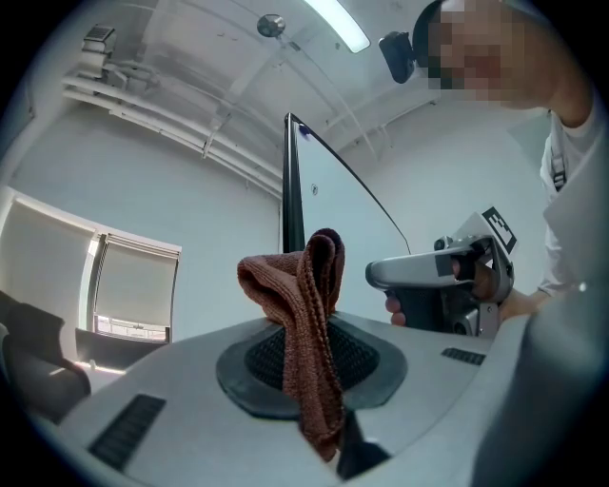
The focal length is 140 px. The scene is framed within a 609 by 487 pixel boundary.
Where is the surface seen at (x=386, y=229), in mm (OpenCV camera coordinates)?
(329, -55, 539)

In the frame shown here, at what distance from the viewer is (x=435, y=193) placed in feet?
3.677

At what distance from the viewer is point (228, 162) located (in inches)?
54.35

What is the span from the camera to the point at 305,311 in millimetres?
82

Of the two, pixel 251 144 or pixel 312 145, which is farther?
pixel 251 144

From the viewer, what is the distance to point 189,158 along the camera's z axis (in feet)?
4.003

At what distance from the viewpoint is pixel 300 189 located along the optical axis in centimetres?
18.0

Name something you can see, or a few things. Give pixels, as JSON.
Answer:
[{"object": "cloth", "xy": [303, 281]}]

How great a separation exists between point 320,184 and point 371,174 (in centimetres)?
185.8

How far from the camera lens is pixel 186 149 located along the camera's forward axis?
119.3 centimetres

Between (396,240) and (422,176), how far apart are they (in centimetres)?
121.6

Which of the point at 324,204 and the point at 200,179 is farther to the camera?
the point at 200,179

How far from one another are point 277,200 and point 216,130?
121.8 centimetres

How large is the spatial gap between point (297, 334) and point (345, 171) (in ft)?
1.346

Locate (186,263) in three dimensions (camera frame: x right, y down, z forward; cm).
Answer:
(-106.9, 18.8, 107.1)

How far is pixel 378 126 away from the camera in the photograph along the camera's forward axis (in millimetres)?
1350

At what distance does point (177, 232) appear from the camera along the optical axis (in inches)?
41.44

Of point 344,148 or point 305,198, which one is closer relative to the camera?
point 305,198
